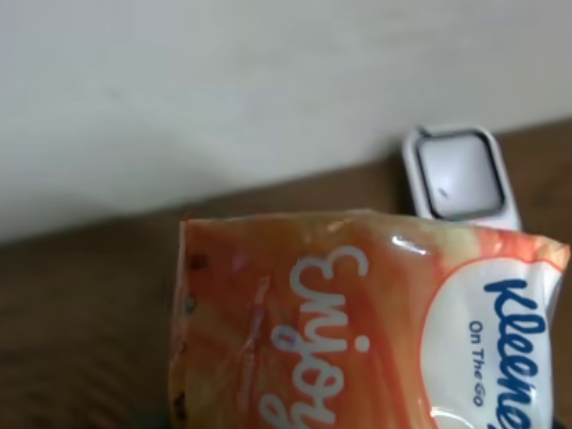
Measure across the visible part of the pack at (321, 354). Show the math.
Real size: about 6.2 cm
Endpoints: (172, 354), (550, 354)
Size in the image = 550 - 172 = 378 px
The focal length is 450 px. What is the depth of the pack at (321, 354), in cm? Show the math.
Depth = focal length * real size / size in the image = 450 * 6.2 / 378 = 7.4 cm
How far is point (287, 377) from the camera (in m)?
0.07
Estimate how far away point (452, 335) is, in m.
0.07
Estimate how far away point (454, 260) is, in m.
0.07
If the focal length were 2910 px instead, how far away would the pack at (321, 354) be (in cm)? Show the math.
Depth = focal length * real size / size in the image = 2910 * 6.2 / 378 = 47.7 cm
